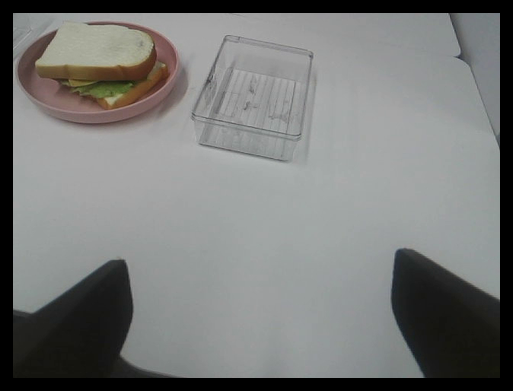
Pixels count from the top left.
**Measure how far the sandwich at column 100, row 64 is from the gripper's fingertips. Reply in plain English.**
The distance from the fingertips to the sandwich at column 100, row 64 is 17 inches.

